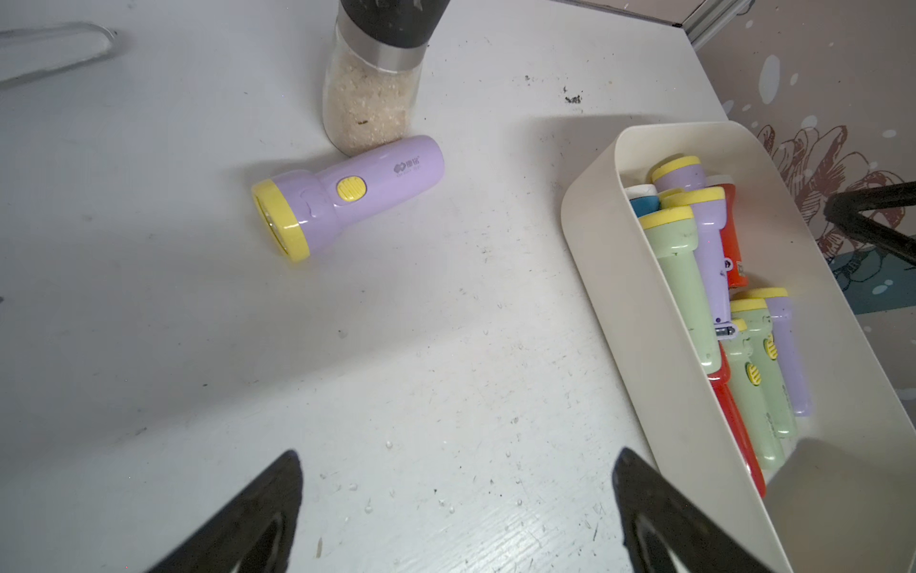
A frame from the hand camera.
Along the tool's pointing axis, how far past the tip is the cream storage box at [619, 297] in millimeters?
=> 158
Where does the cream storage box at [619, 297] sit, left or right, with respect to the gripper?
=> right
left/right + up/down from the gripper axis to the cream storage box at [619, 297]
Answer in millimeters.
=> 129 to the right / 38 down
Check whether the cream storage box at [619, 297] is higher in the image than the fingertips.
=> yes
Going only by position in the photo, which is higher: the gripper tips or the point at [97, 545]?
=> the gripper tips
